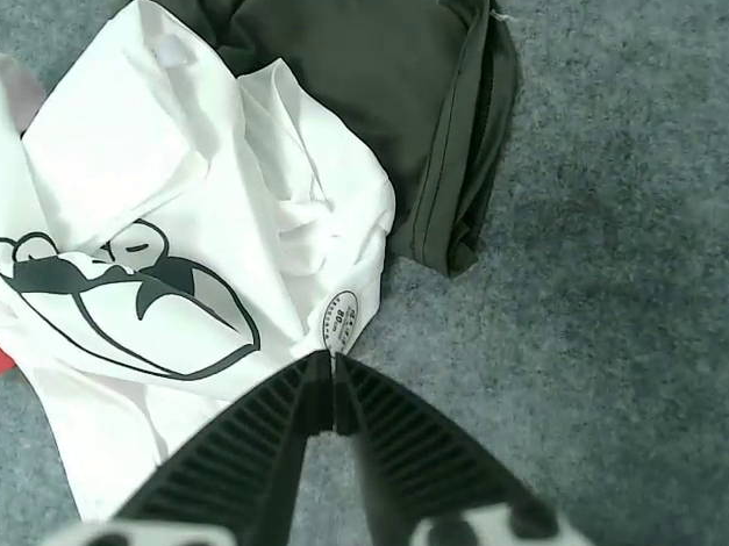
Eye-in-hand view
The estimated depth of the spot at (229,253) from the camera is 247 mm.
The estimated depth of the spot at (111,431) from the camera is 259 mm.
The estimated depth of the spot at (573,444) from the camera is 266 mm.
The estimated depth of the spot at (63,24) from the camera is 318 mm.
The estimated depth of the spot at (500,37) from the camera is 279 mm.
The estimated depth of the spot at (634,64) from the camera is 280 mm.
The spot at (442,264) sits 254 mm from the camera.
